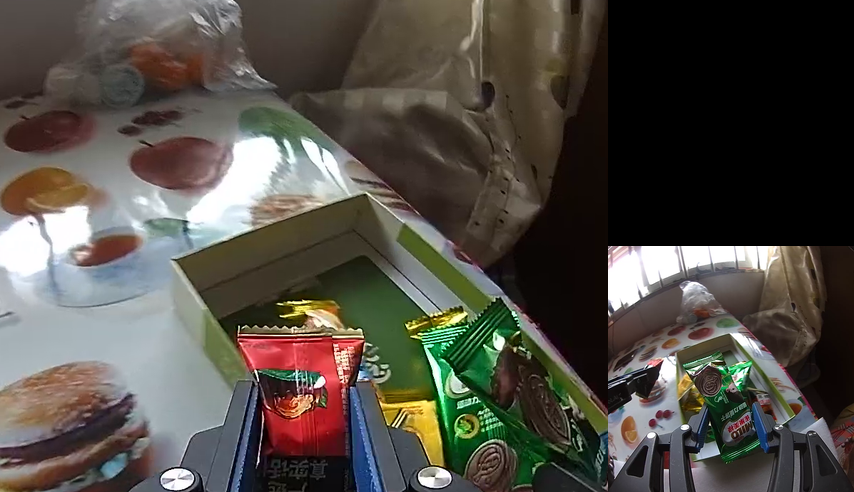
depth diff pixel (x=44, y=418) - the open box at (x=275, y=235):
-88 mm
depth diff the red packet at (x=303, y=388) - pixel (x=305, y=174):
-254 mm
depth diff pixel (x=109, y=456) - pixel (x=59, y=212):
-112 mm
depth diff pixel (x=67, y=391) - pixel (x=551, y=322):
-662 mm
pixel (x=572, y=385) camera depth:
207 mm
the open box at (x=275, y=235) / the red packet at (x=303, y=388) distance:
157 mm
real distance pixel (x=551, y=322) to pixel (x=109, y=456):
936 mm
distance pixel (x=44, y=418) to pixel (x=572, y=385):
284 mm
